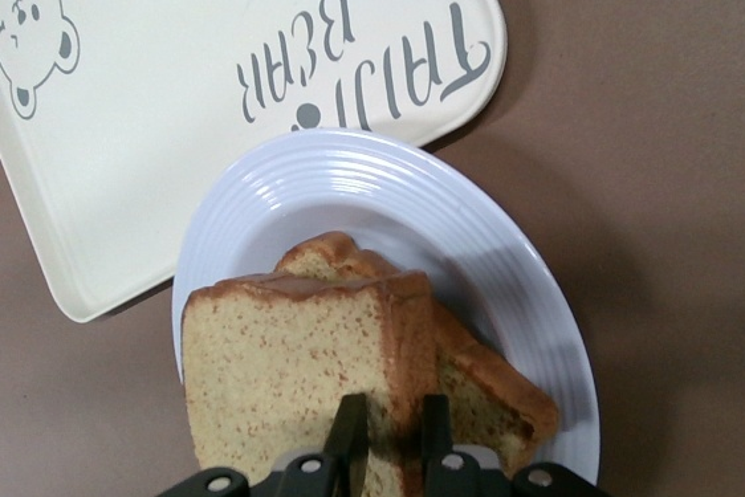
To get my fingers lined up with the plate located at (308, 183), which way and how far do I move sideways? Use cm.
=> left by 3.9
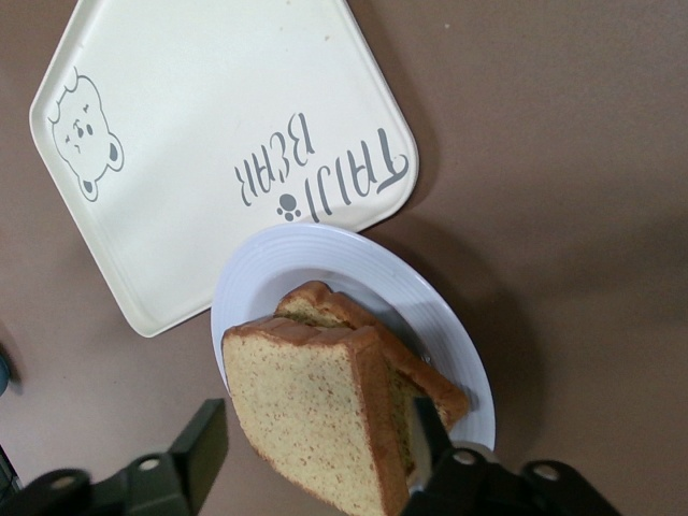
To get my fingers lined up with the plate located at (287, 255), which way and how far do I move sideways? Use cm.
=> left by 2.6
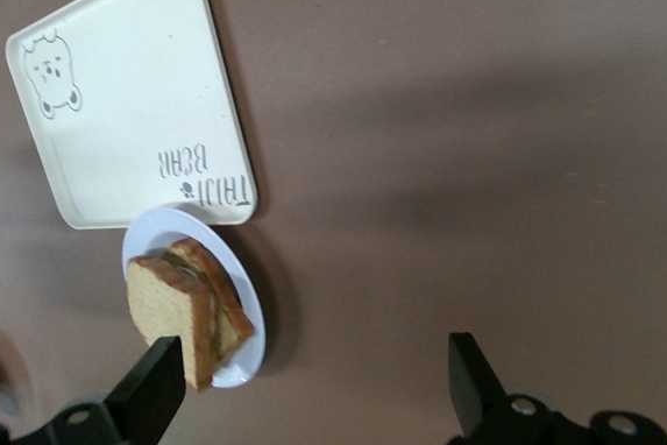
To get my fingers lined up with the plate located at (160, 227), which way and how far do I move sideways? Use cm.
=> left by 19.2
